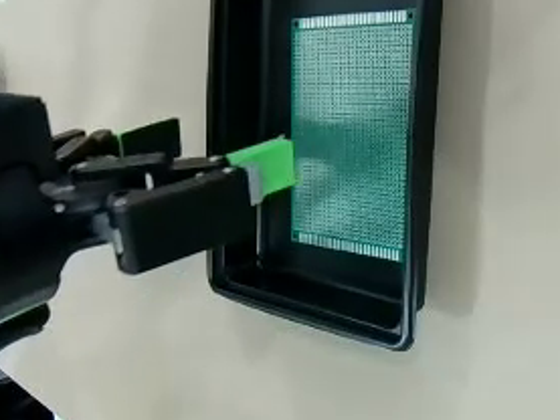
### Tell me which of the point at column 237, row 406 and the point at column 130, row 370 sits nearer to the lens.
the point at column 237, row 406

### Distance between the point at column 130, row 370 and the point at column 237, row 406 please
132 mm

### Please report the distance between the lens and the point at column 411, row 148.
296 mm

